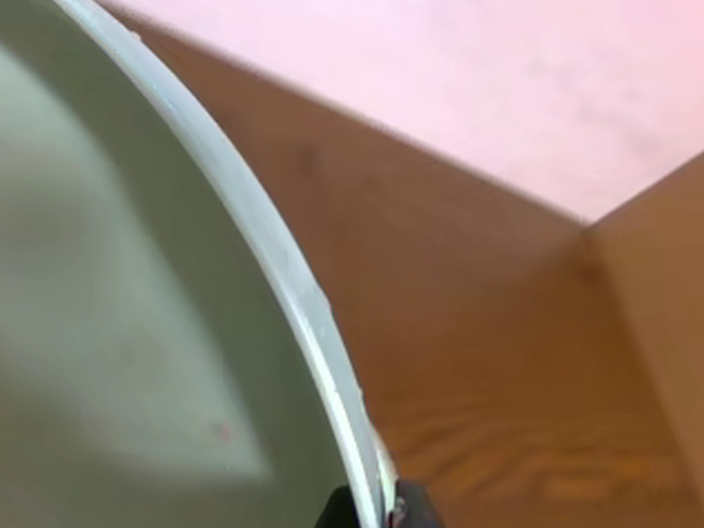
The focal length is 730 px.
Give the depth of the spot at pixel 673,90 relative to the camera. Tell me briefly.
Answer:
The estimated depth of the spot at pixel 673,90 from the camera is 70.5cm.
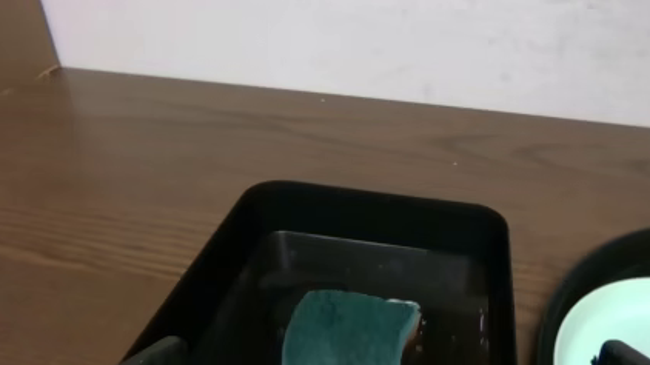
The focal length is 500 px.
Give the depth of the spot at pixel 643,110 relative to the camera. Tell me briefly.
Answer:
The estimated depth of the spot at pixel 643,110 from the camera is 52.2cm.
